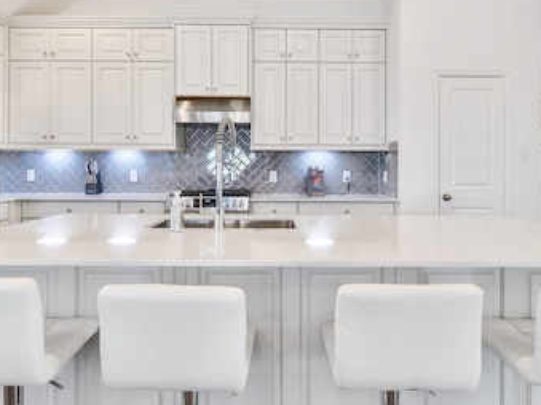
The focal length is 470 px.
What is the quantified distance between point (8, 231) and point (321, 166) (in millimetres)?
3104

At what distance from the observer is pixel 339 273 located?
1.91 meters

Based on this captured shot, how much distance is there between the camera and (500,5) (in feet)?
12.6

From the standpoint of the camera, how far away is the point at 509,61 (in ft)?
12.7

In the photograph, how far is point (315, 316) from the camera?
1932 millimetres

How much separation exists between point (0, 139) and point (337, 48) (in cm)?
326

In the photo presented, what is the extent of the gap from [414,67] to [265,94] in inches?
52.8

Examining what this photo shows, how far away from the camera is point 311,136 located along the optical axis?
4372mm

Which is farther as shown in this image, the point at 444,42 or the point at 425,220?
the point at 444,42

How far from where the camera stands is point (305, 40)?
4299 mm

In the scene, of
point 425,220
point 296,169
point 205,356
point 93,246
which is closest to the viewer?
point 205,356

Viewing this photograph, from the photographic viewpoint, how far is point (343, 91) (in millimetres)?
4342

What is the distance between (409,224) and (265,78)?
2.36m

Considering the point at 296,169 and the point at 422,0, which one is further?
the point at 296,169

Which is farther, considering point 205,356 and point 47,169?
point 47,169

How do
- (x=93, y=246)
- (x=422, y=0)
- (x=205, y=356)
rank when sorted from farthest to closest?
(x=422, y=0) > (x=93, y=246) > (x=205, y=356)

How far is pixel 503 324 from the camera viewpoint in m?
1.84

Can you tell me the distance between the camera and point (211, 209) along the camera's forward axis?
4225 millimetres

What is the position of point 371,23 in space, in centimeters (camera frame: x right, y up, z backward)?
(94, 168, -427)

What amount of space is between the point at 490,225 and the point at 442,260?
3.45 ft

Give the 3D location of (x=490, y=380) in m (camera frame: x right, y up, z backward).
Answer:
(0.89, -0.71, -1.95)

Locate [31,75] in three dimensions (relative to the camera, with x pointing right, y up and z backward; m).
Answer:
(-2.25, 1.21, -4.39)

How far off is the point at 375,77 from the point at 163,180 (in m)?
2.31
